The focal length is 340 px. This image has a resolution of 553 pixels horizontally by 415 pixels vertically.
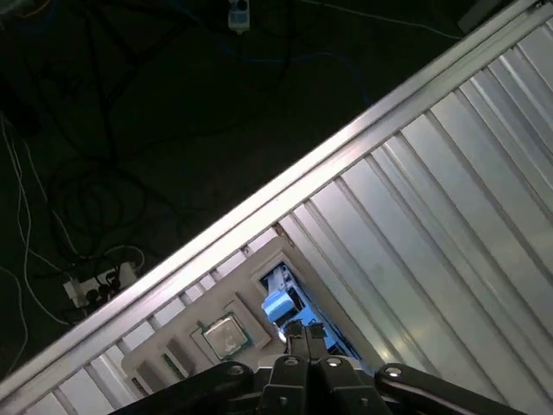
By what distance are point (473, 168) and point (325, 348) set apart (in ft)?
1.02

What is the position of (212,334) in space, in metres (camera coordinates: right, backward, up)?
(-0.061, -0.324, -0.117)

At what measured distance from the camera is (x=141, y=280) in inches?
13.45

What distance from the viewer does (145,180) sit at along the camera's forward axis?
3.734 feet

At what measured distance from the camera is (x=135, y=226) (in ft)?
3.74

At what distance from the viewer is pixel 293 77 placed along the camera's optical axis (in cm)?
116.5

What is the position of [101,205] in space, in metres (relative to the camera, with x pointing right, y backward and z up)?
(-0.585, -1.136, 0.021)

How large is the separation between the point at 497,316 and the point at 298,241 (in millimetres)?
222

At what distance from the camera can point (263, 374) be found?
110 millimetres

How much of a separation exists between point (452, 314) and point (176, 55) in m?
1.13

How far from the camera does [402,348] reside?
349 millimetres

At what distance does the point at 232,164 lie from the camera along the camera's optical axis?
114.9cm

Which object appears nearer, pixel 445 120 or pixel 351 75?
pixel 445 120

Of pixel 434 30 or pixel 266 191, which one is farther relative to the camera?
pixel 434 30

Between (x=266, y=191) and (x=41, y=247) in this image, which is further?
(x=41, y=247)

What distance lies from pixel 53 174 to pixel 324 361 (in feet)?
4.21

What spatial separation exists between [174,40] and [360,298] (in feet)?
3.65

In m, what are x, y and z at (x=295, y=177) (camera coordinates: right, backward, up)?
(0.019, -0.349, 0.034)

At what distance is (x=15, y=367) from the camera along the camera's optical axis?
3.755 feet

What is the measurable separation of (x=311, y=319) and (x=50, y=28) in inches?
54.56

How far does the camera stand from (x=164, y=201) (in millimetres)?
1141
